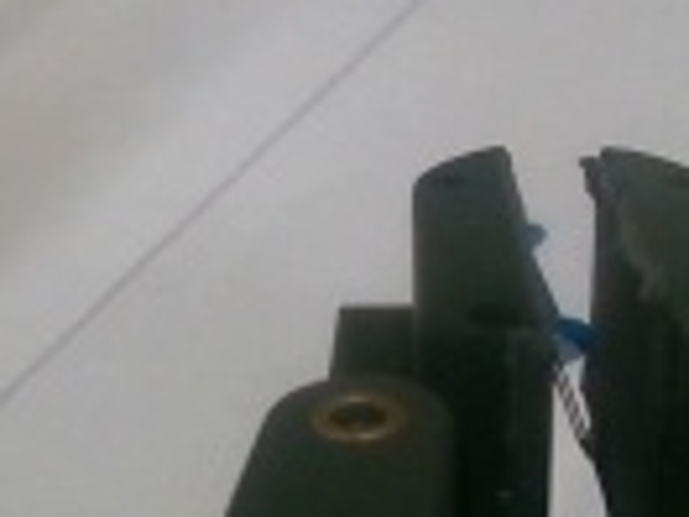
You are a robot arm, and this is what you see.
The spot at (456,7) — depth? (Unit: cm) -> 23.0 centimeters.
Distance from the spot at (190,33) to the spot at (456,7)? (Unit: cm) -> 5.3 centimeters.
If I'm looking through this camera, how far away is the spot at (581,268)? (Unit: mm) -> 197 millimeters.
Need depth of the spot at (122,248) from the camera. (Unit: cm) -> 19.0 centimeters.
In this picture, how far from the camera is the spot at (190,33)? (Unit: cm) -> 21.8 centimeters.
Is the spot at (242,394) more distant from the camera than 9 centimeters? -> Yes.
